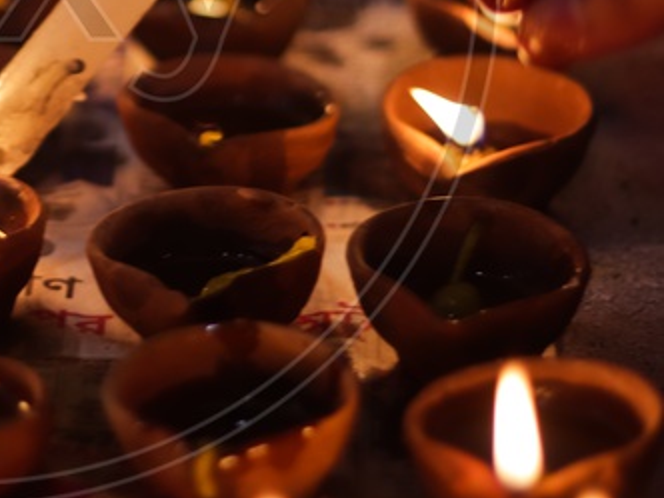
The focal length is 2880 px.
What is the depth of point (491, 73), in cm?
78.3
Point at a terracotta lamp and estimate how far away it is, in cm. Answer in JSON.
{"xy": [231, 413], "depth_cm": 66.5}
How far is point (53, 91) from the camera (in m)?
0.727
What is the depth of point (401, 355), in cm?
69.2
